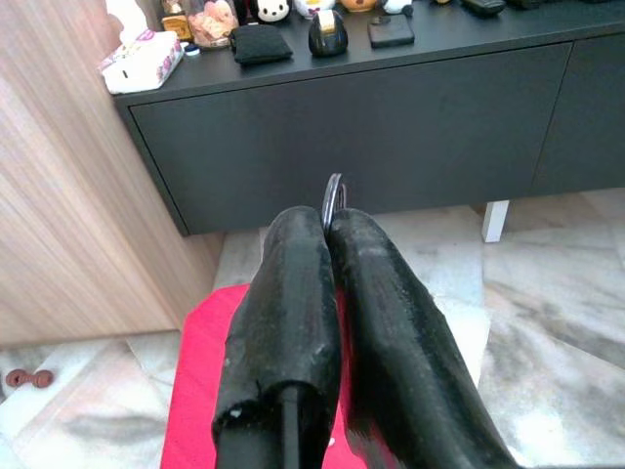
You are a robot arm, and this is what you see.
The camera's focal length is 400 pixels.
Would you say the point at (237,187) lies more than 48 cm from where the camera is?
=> Yes
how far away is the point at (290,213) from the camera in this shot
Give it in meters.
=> About 0.084 m
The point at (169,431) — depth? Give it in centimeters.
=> About 35.5 cm
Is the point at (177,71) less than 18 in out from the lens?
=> No
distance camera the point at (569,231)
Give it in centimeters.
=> About 102.8 cm
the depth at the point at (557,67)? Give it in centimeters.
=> About 67.6 cm
